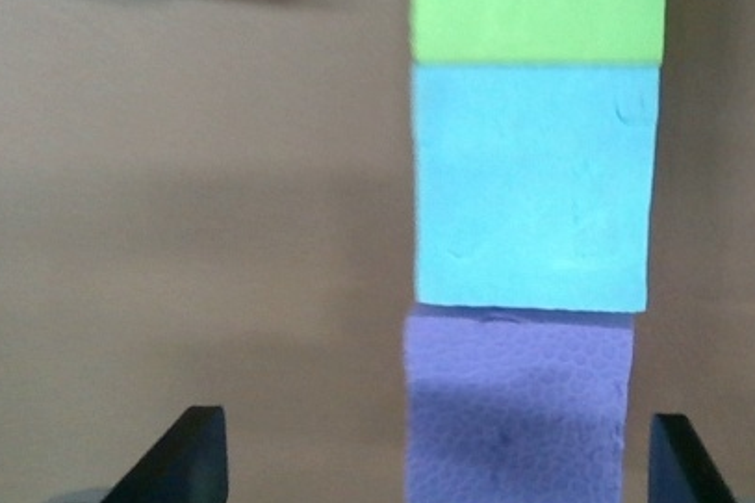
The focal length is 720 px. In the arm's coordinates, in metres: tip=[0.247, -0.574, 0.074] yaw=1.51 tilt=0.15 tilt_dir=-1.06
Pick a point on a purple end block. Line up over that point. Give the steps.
Purple end block: pixel (520, 420)
Spot straight below the gripper: (454, 404)
Gap right in the picture: about 0.017 m
Gap up in the picture: about -0.003 m
Picture right, in the arm's axes = (cos(yaw), sin(yaw)) = (cos(1.51), sin(1.51)) = (0.061, 0.998)
Picture up, in the arm's axes = (-sin(yaw), cos(yaw)) = (-0.998, 0.061)
Move = gap right * picture right + gap up * picture up = 0.017 * (0.061, 0.998) + (-0.003) * (-0.998, 0.061) = (0.004, 0.017) m
Goal = tip + move = (0.247, -0.574) + (0.004, 0.017) = (0.251, -0.557) m
Distance to move = sqrt(0.004^2 + 0.017^2) = 0.017 m
Already lined up (within 0.02 m)? 0.017 < 0.02, so yes
